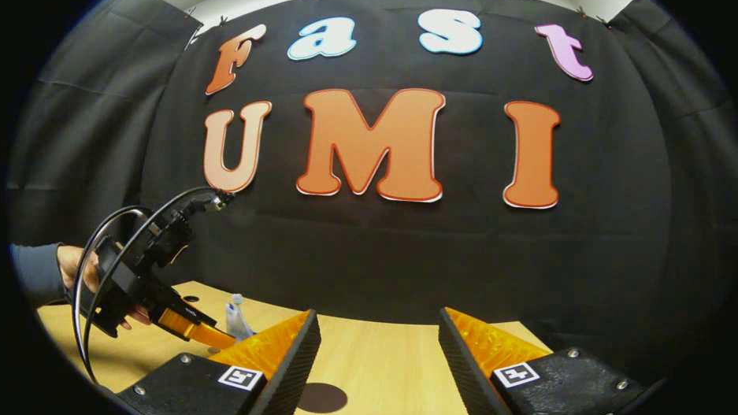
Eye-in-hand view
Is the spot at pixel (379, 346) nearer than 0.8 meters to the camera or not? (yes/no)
yes

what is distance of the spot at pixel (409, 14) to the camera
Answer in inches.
~20.4 inches

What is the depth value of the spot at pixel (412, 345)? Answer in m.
~0.464 meters

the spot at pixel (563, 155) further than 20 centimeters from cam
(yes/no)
yes

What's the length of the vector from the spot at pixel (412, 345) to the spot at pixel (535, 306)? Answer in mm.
~328 millimeters

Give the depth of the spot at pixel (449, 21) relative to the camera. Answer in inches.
~19.4 inches

